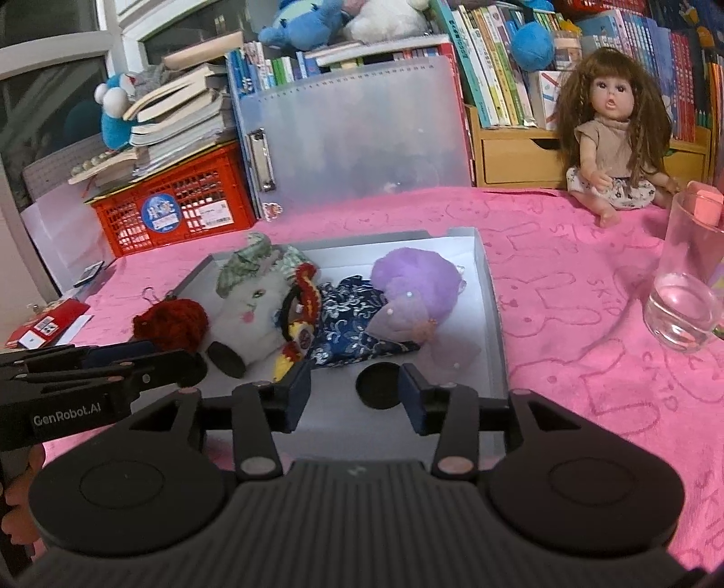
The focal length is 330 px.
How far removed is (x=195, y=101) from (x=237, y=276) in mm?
344

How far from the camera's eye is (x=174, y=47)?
598 mm

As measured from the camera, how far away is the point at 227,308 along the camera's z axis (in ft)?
0.833

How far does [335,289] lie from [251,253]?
0.303ft

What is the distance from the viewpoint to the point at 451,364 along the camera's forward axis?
213 millimetres

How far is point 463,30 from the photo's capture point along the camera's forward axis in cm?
40.3

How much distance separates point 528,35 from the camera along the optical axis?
1.143 ft

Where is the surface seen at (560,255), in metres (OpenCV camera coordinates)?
(0.204, -0.032, 0.295)

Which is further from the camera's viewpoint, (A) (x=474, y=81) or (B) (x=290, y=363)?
(A) (x=474, y=81)

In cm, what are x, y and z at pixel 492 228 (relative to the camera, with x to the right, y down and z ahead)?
(15.6, -6.8, 36.5)

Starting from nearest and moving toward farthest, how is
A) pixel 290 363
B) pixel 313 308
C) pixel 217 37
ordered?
pixel 290 363 → pixel 313 308 → pixel 217 37

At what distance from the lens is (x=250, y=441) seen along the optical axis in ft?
0.211

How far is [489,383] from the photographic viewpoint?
0.628 feet

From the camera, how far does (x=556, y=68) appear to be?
37.0 cm

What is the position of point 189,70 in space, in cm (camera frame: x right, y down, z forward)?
(-29.1, -37.5, 43.9)

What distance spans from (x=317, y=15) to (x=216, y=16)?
15.02 inches

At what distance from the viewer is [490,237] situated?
1.148 ft

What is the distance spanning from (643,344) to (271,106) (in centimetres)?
53.8

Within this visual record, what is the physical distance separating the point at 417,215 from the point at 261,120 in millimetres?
277

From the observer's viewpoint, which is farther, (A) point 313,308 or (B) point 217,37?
(B) point 217,37

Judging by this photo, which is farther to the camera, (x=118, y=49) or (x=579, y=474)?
(x=118, y=49)

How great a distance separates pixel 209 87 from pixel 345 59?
0.214 m

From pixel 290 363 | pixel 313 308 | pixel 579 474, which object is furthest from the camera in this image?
pixel 313 308
